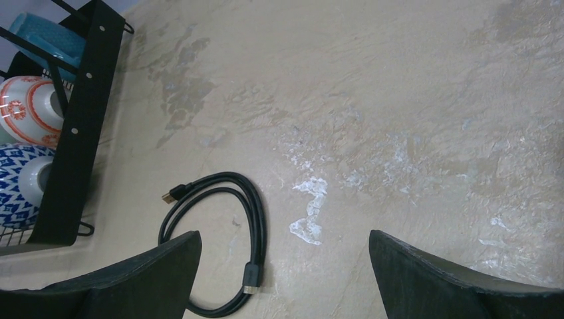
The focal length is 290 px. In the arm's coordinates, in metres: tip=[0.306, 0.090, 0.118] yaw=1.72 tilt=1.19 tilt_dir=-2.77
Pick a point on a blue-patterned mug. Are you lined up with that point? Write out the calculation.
Blue-patterned mug: at (26, 159)
Going straight down, the gripper lands at: (347, 251)
Error right in the image ≈ -0.370 m
Error up in the image ≈ 0.122 m
Image right, in the arm's axes = (cos(yaw), sin(yaw)) = (cos(1.72), sin(1.72)) = (-0.149, 0.989)
Image up, in the arm's axes = (-sin(yaw), cos(yaw)) = (-0.989, -0.149)
Move = error right × image right + error up × image up = -0.370 × (-0.149, 0.989) + 0.122 × (-0.989, -0.149) = (-0.066, -0.384) m
Target = tip + move = (0.306, 0.090) + (-0.066, -0.384) = (0.240, -0.294) m
Length of the move = √((-0.066)² + (-0.384)²) = 0.390 m
Lined up (within 0.02 m)? 0.390 ≥ 0.02, so no
